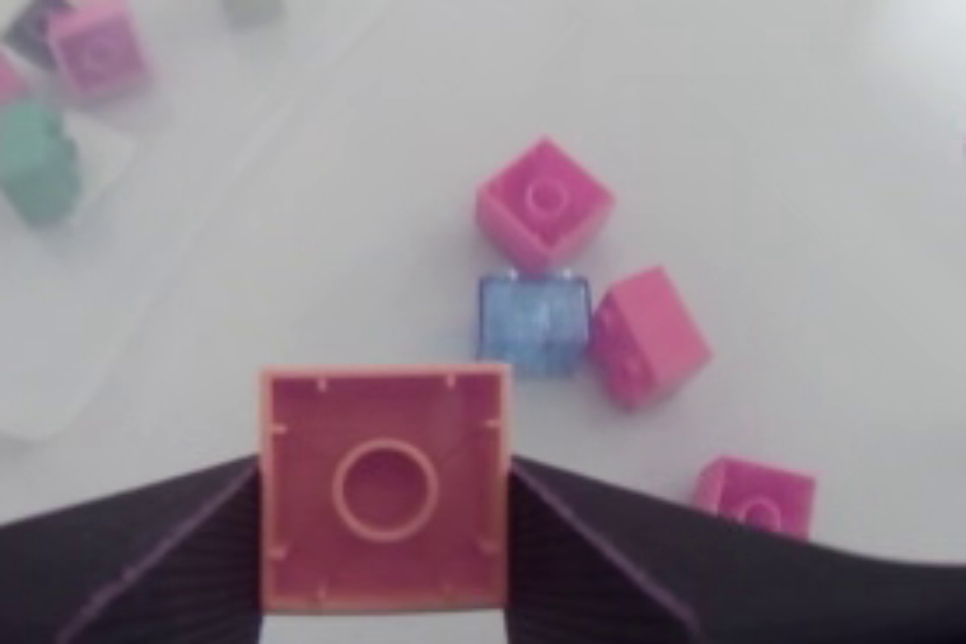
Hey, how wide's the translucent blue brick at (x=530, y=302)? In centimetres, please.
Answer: Roughly 3.0 centimetres
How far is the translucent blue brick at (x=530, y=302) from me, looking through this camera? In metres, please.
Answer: Roughly 0.217 metres
